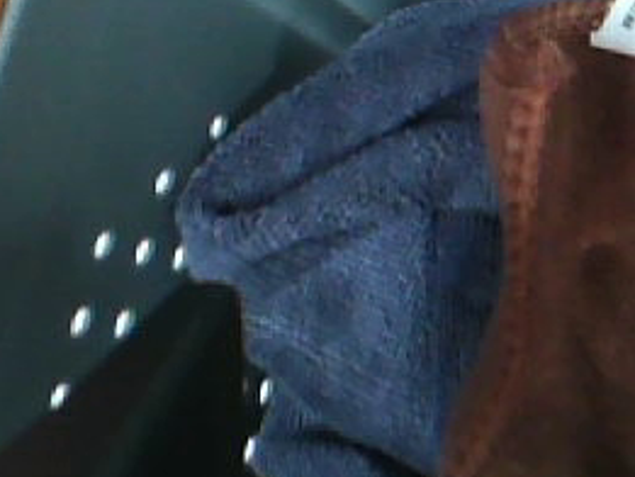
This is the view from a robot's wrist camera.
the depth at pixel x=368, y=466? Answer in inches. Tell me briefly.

Roughly 7.9 inches.

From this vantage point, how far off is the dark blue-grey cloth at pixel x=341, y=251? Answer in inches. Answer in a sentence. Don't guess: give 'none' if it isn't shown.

The depth is 7.6 inches.

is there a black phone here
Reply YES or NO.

NO.

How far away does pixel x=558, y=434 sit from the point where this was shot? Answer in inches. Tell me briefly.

7.0 inches or so.

